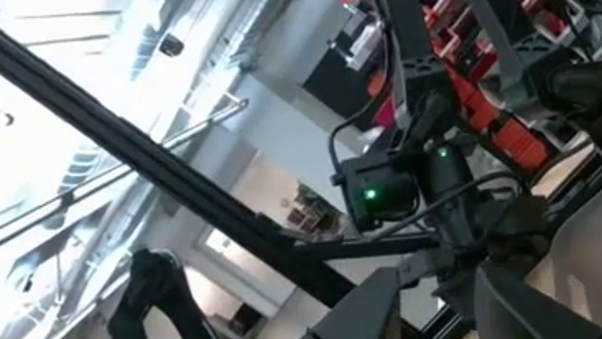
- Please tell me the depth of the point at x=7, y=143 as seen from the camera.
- 410.6 cm
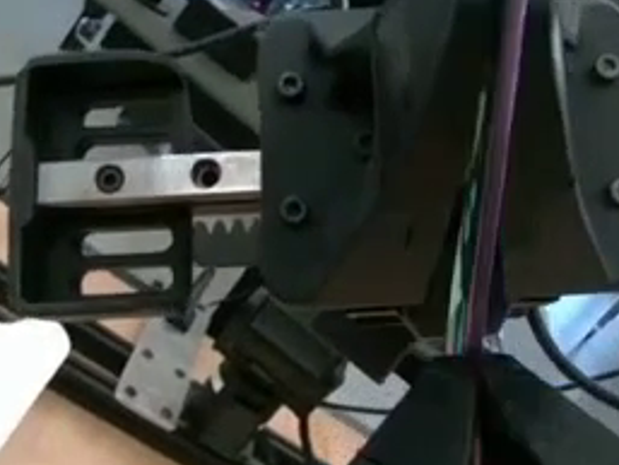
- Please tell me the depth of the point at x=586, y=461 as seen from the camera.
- 7.0 cm
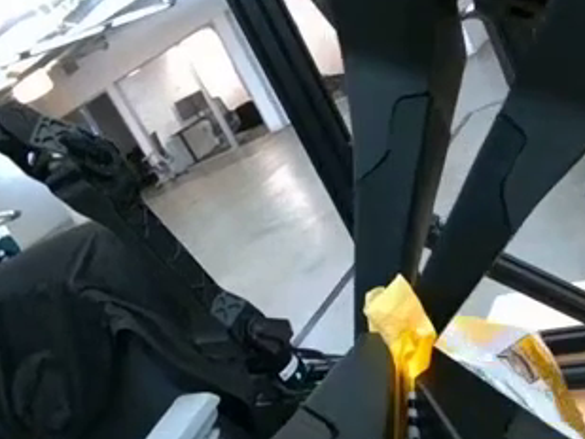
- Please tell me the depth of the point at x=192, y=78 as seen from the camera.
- 529.0 cm
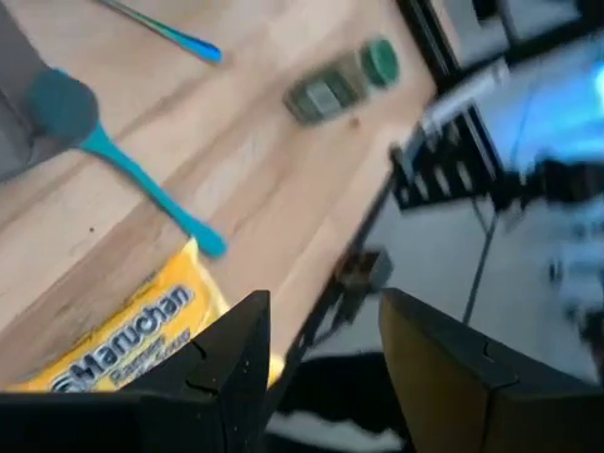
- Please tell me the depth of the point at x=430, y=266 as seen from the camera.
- 241.0 cm
